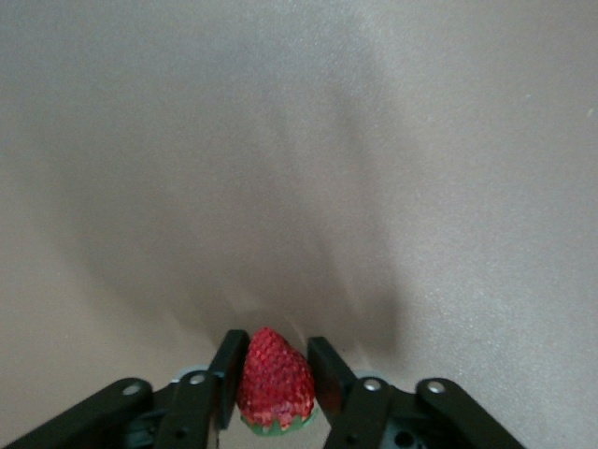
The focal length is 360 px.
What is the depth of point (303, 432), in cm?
15.4
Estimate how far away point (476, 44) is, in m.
0.128
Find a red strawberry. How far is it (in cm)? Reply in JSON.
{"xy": [274, 382], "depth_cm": 13.0}
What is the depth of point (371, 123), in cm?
13.6
